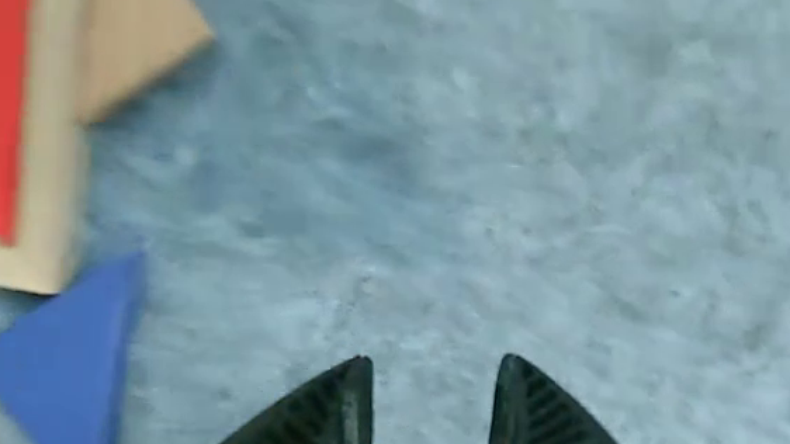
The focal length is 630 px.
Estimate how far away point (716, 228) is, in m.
0.144
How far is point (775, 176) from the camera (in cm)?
14.2
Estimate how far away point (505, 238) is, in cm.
14.5
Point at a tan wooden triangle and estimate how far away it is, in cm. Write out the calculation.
Pixel: (146, 24)
Endpoints: (89, 19), (211, 31)
Apparent span = sqrt((211 - 89)^2 + (31 - 19)^2) = 123 px
Physical span: about 2.4 cm
Distance = focal length * physical span / apparent span = 630 * 2.4 / 123 = 12.3 cm
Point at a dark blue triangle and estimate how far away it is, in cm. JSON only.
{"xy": [55, 368], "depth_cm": 14.1}
